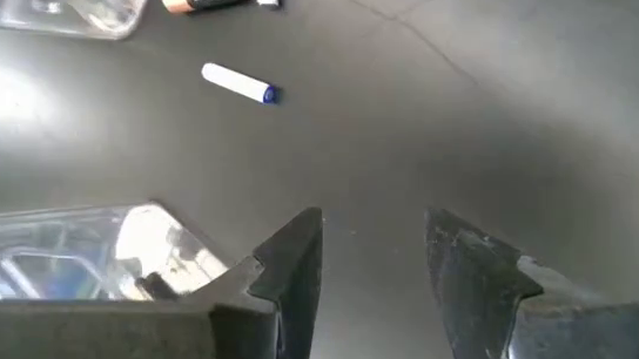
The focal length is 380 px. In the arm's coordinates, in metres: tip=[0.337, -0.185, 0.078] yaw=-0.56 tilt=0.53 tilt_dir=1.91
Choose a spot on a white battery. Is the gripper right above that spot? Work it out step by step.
White battery: pixel (236, 85)
Going straight down, the gripper lands at: (423, 193)
Gap right in the picture ≈ -0.098 m
Gap up in the picture ≈ 0.055 m
Picture right, in the arm's axes = (cos(yaw), sin(yaw)) = (cos(-0.56), sin(-0.56)) = (0.847, -0.531)
Picture up, in the arm's axes = (-sin(yaw), cos(yaw)) = (0.531, 0.847)
Move = gap right × picture right + gap up × picture up = -0.098 × (0.847, -0.531) + 0.055 × (0.531, 0.847) = (-0.054, 0.099) m
New position = tip + move = (0.337, -0.185) + (-0.054, 0.099) = (0.283, -0.086) m
Length of the move = √((-0.054)² + 0.099²) = 0.113 m
Lined up (within 0.02 m)? 0.113 ≥ 0.02, so no
